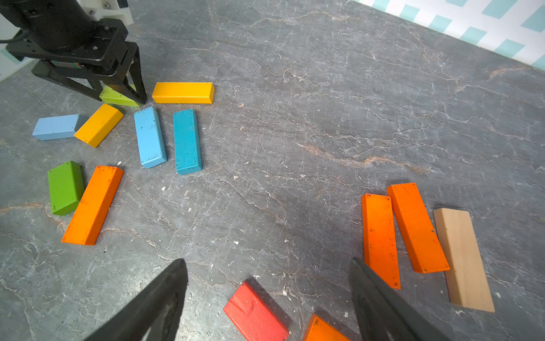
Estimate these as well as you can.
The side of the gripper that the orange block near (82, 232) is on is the left.
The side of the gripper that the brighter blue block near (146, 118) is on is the left.
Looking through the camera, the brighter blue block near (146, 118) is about 281mm away.
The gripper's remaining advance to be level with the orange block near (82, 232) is 99mm.
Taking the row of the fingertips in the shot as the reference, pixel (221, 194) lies above it.
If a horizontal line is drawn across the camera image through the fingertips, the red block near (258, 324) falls below it.
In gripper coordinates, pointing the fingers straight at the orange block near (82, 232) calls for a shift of 215mm left and 75mm down.
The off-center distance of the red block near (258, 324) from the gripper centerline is 10mm left.
